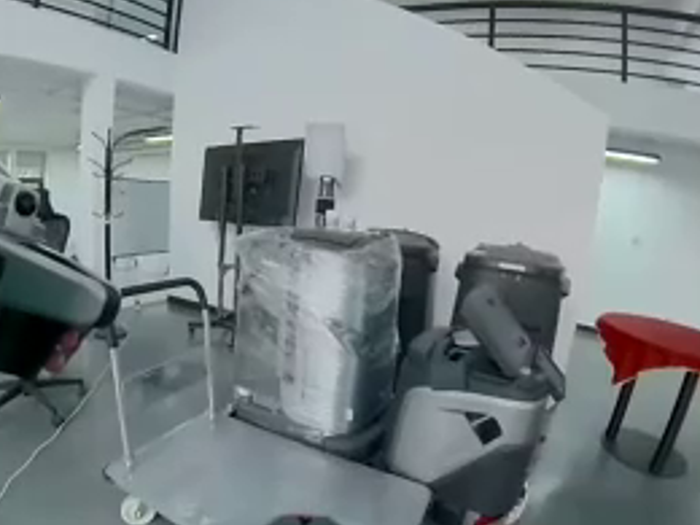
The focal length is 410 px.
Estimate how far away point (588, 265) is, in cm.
232.1
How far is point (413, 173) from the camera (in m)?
2.80
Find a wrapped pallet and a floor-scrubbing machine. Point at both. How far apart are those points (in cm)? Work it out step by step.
Wrapped pallet: at (321, 329), depth ≈ 161.2 cm
Floor-scrubbing machine: at (480, 391), depth ≈ 129.8 cm
Offset across the image ≈ 56.1 cm
Depth offset = 161.2 − 129.8 = 31.4 cm
Total distance = √(offset across the image² + depth offset²) = √(56.1² + 31.4²) = 64.3 cm
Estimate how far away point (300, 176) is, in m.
2.91
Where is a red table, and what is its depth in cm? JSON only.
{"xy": [682, 359], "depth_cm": 147.4}
